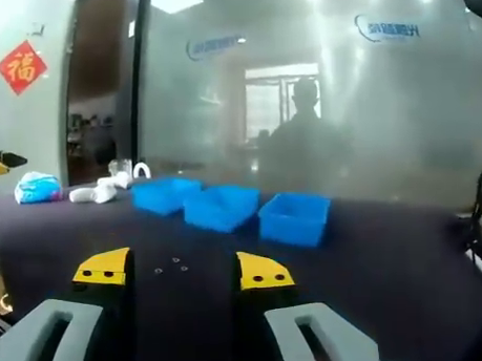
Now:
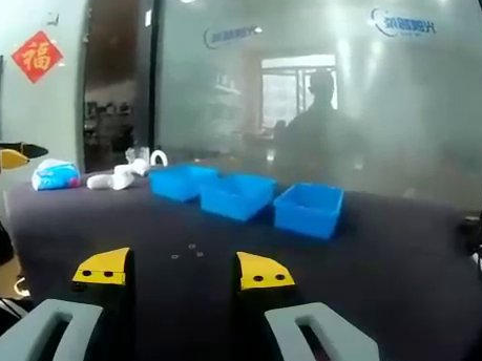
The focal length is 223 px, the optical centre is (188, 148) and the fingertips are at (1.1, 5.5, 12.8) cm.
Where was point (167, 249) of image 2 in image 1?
[151, 263]
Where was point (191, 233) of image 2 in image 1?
[176, 245]
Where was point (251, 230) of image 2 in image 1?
[237, 241]
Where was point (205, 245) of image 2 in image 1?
[189, 258]
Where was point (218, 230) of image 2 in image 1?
[204, 241]
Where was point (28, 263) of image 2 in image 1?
[13, 278]
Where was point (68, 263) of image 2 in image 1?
[52, 278]
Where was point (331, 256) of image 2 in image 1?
[320, 263]
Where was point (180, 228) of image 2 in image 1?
[164, 240]
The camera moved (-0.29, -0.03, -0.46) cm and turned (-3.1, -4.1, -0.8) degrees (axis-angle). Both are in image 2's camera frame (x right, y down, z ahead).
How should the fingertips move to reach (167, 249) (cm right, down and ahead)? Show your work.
Same point in image 1: (151, 263)
Lens distortion: too large to triangulate
Depth by eye ≈ 30.0 cm
Right of the camera ≈ -3.0 cm
Down from the camera ≈ 14.8 cm
Offset = (right, down, depth) − fingertips = (-3.0, 14.8, 30.0) − (1.1, 5.5, 12.8) = (-4.1, 9.3, 17.2) cm
Between the fingers? no
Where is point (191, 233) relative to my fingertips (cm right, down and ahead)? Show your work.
Same point in image 1: (176, 245)
Lens distortion: small
With the camera's turn undone = (176, 245) rotated by (3.1, 4.1, 0.8) degrees = (191, 231)
Disparity in y = 231 − 233 = -2 px, too small to triangulate
Depth by eye ≈ 35.3 cm
Right of the camera ≈ 0.6 cm
Down from the camera ≈ 14.2 cm
Offset = (right, down, depth) − fingertips = (0.6, 14.2, 35.3) − (1.1, 5.5, 12.8) = (-0.5, 8.7, 22.5) cm
Between the fingers? no
